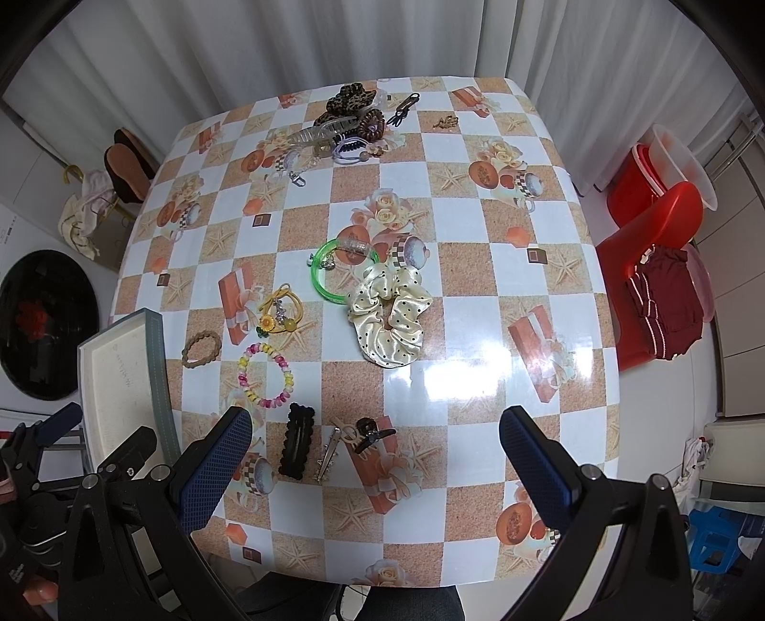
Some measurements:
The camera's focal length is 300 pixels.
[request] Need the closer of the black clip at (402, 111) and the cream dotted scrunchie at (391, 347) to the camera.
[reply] Closer: the cream dotted scrunchie
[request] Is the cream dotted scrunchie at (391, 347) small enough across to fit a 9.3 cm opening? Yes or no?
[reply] yes
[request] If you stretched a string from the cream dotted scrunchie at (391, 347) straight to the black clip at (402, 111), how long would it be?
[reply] Roughly 385 mm.
